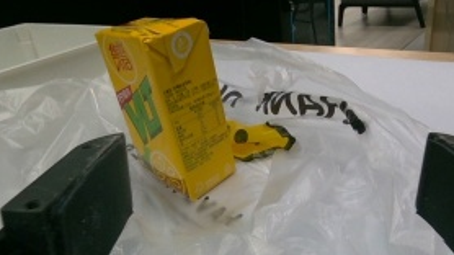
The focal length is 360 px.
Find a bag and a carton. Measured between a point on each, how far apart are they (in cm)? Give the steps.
Bag: at (301, 223), depth ≈ 18.5 cm
Carton: at (172, 103), depth ≈ 20.2 cm
Gap in the image plane ≈ 9.6 cm
Depth gap = 20.2 - 18.5 = 1.7 cm
Distance = √(gap in the image plane² + depth gap²) = √(9.6² + 1.7²) = 9.7 cm
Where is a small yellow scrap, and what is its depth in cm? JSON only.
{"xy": [260, 139], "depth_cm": 27.0}
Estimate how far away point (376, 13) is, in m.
3.55
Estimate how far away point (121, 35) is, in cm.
20.0
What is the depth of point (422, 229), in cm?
16.6
